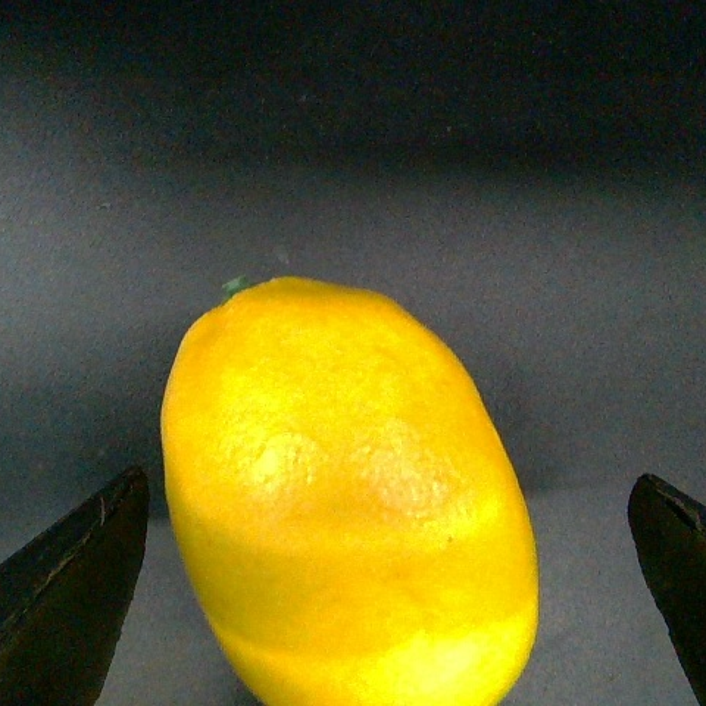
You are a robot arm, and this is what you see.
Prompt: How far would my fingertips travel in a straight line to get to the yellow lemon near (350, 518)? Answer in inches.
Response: 1.0 inches

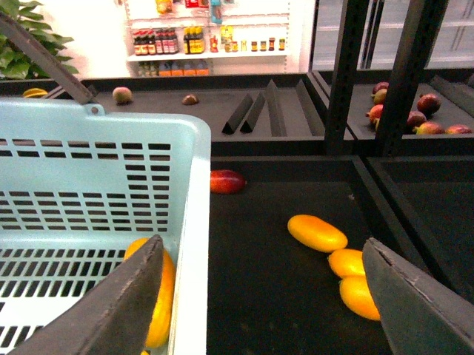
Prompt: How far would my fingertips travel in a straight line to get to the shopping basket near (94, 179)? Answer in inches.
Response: 12.5 inches

